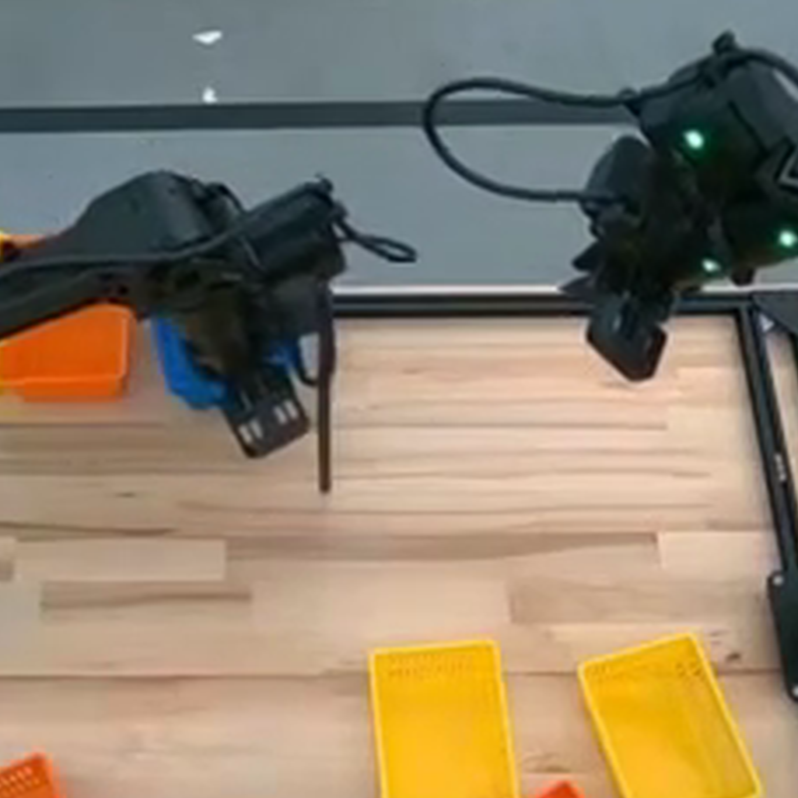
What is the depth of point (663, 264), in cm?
71.9
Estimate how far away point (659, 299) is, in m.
0.742
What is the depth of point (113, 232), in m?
0.695
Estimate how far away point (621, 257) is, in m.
0.798
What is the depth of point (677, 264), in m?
0.711
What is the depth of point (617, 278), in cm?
74.4
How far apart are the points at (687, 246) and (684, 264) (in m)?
0.013
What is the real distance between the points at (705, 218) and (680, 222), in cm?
1.5
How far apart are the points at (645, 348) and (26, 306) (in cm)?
39.0
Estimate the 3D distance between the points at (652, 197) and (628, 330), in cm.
8.3
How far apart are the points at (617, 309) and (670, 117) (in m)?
0.127
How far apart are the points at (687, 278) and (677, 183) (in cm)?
6.0
